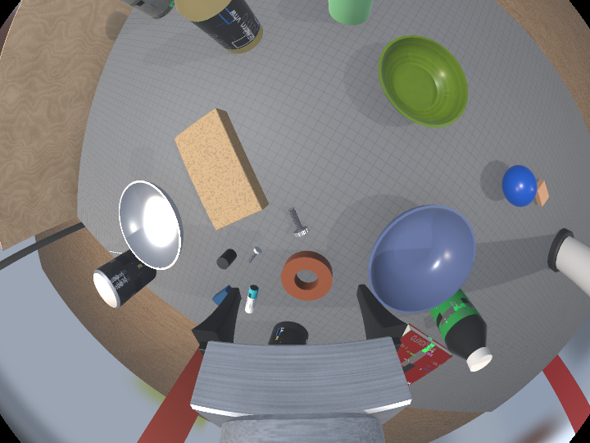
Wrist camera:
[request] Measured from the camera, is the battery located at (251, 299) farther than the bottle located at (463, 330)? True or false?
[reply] True
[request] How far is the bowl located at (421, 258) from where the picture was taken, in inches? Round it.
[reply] 10 inches
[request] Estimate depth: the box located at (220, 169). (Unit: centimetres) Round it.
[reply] 24 centimetres
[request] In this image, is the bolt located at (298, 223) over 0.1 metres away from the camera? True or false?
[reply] True
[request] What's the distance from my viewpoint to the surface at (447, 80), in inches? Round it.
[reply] 7 inches
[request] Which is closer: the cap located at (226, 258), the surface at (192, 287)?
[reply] The cap located at (226, 258)
